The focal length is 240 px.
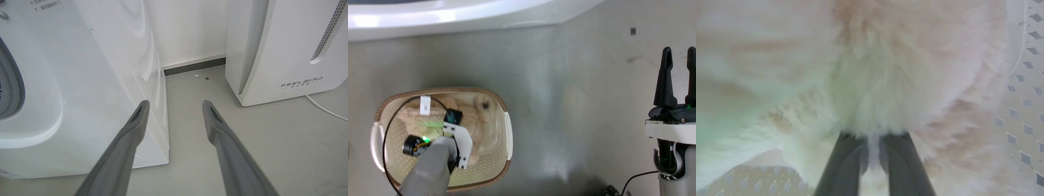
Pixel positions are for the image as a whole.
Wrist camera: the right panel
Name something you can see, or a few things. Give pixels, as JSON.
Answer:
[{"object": "cream-beige plush toy", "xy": [905, 39]}]

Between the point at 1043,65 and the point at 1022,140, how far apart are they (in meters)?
0.055

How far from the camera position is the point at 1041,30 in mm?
157

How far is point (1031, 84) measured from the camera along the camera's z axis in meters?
0.166

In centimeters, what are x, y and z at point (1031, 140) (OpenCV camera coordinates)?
(10.8, 2.8, 15.7)

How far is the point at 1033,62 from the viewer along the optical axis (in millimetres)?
167

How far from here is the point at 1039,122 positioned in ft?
0.513

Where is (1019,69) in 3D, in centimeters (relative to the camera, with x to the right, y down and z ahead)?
(11.1, -2.1, 17.5)

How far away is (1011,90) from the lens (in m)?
0.177

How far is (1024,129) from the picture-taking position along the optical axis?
0.530ft

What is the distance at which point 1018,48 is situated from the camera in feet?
0.582

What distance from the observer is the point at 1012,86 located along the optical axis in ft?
0.579
